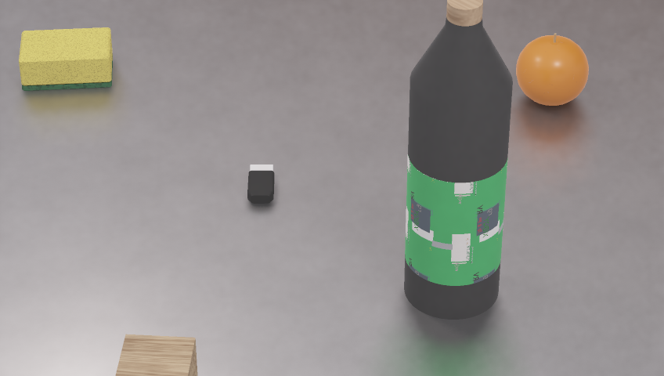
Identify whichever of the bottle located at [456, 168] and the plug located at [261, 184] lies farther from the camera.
The plug.
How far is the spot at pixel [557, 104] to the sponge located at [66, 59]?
0.5m.
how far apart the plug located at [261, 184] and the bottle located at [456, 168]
0.3m.
